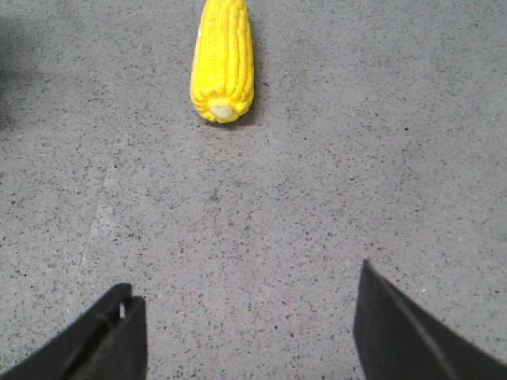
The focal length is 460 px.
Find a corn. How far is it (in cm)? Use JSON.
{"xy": [221, 83], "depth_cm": 35.2}
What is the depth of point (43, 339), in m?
0.276
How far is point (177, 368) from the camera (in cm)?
26.3
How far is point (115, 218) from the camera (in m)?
0.328
